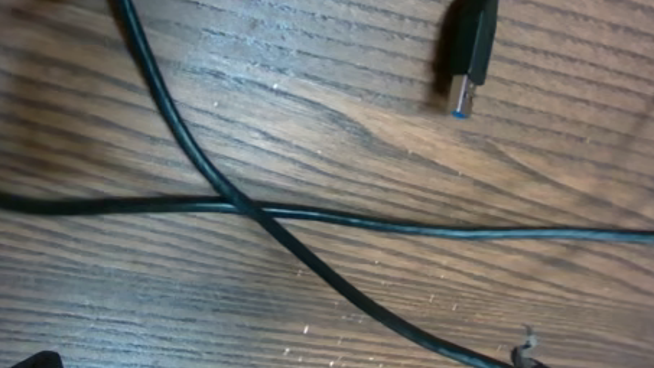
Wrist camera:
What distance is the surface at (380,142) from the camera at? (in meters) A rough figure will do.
approx. 0.17 metres

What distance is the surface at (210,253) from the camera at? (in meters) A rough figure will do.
approx. 0.15 metres

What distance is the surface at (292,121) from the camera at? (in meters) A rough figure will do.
approx. 0.15 metres

